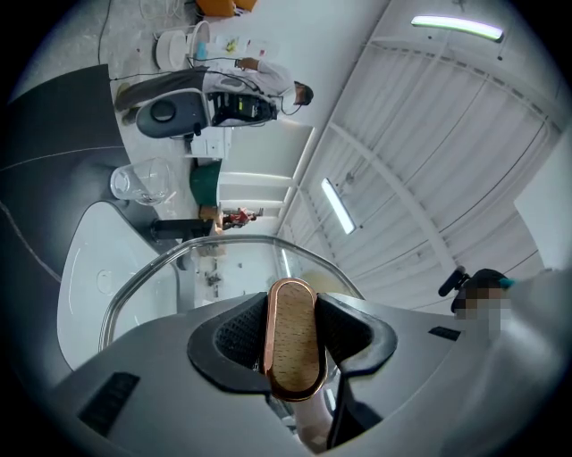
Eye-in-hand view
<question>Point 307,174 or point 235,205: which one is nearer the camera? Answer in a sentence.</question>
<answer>Of point 307,174 and point 235,205, the camera is closer to point 307,174.</answer>
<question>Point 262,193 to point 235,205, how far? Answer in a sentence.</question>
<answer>Between point 262,193 and point 235,205, the distance is 0.91 m.</answer>
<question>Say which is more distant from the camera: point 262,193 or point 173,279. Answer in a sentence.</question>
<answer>Of point 262,193 and point 173,279, the more distant from the viewpoint is point 262,193.</answer>
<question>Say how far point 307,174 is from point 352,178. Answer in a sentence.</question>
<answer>Taking depth into account, point 307,174 and point 352,178 are 1.73 m apart.</answer>
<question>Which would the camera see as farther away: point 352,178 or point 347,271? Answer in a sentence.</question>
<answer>Comparing how far point 352,178 and point 347,271 are from the camera, the farther is point 347,271.</answer>
